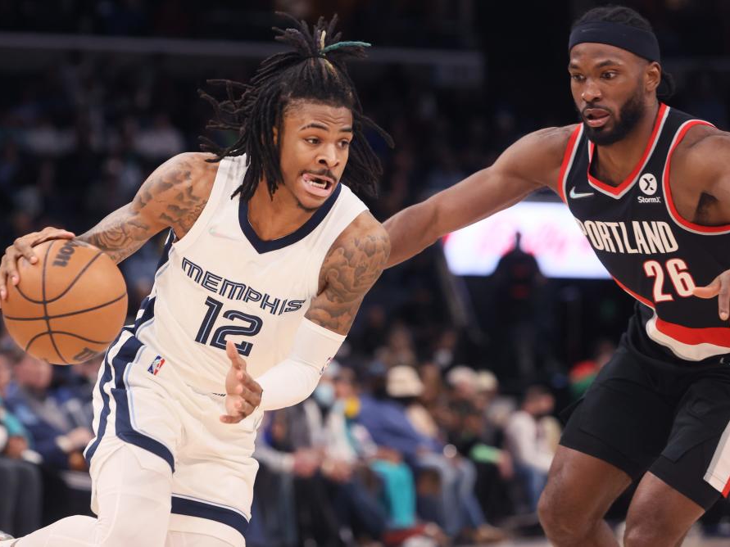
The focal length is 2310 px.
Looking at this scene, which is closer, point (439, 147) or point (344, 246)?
point (344, 246)

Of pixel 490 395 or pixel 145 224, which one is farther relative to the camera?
pixel 490 395

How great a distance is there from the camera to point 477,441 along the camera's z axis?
23.8 metres

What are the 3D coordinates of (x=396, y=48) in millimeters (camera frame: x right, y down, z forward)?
(483, -3486, 35844)

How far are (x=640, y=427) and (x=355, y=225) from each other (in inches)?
59.8

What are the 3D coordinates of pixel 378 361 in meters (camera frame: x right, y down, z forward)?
(0.15, 0.92, 24.09)

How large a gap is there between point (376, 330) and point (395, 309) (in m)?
3.14

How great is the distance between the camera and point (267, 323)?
8.86m

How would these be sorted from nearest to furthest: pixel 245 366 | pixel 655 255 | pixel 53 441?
pixel 245 366 < pixel 655 255 < pixel 53 441

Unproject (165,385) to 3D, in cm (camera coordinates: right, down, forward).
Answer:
(-76, 42, 876)

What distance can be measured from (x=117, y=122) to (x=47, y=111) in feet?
3.05

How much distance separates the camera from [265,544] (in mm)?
19000

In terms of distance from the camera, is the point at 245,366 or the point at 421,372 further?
the point at 421,372

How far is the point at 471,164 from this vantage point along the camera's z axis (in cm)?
3388

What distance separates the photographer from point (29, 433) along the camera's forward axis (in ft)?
56.6

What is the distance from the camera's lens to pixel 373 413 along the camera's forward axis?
21.7m

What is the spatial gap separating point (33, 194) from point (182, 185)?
1672 cm

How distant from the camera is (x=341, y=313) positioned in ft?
29.3

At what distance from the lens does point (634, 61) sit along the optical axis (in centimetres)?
920

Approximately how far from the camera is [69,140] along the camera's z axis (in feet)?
92.6

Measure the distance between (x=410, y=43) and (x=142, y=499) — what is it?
1123 inches

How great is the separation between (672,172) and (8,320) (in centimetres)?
262

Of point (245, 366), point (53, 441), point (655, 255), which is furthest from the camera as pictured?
point (53, 441)
